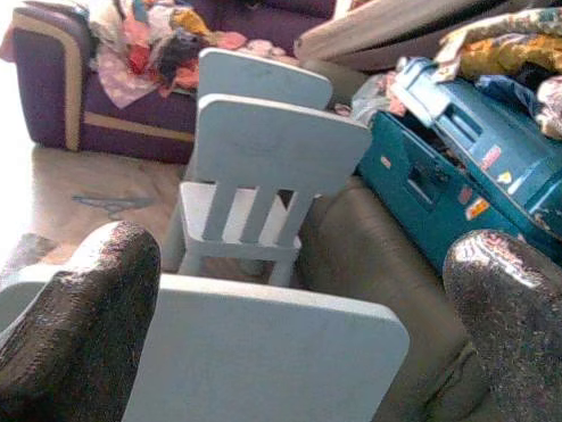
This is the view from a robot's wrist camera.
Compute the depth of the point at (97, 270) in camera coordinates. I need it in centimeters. 7.7 centimeters
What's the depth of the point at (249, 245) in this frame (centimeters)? 112.2 centimeters
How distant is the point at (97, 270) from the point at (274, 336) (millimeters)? 362 millimeters
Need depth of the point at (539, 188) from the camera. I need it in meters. 0.717 meters
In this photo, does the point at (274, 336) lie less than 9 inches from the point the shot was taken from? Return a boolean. False
